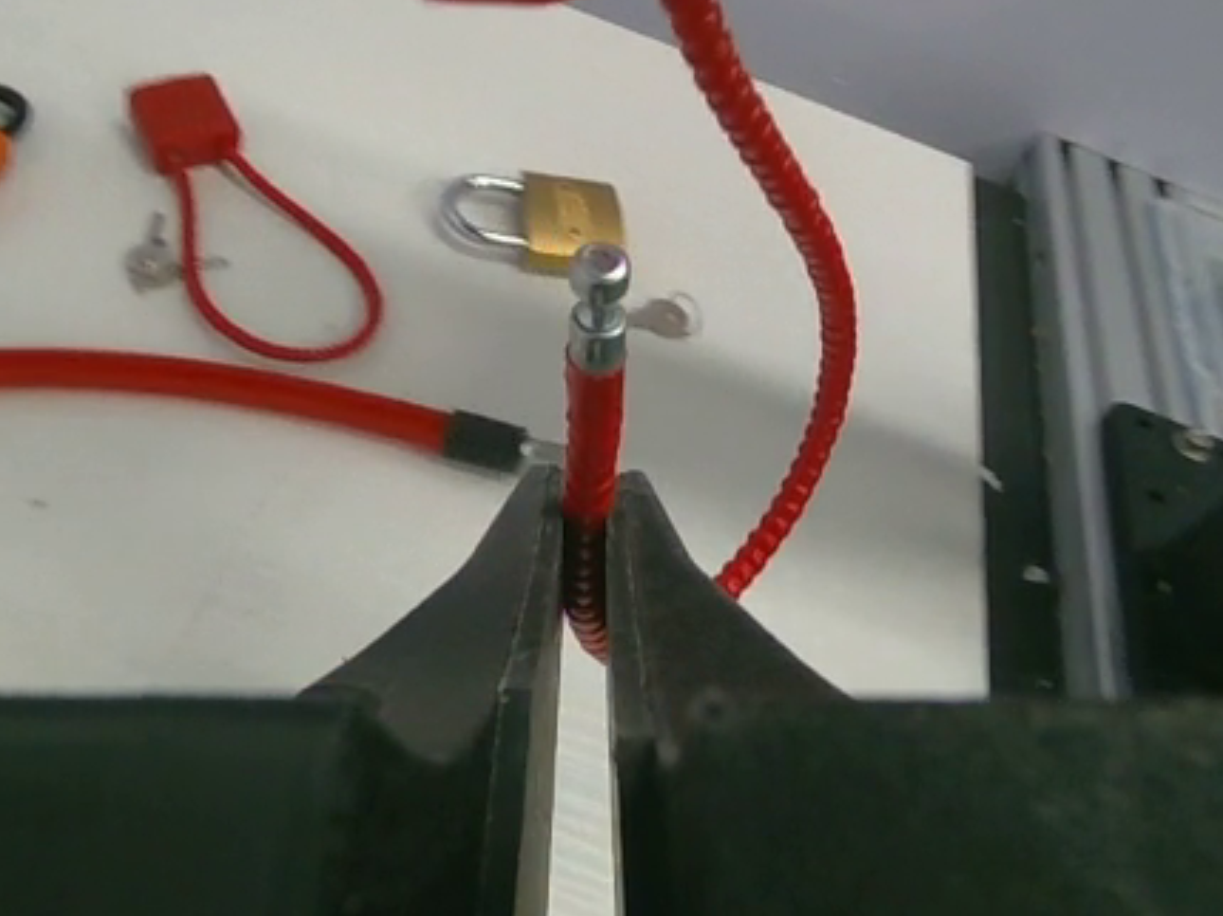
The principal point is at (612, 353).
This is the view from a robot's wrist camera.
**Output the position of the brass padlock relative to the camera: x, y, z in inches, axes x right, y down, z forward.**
[-0.7, -2.1, 17.2]

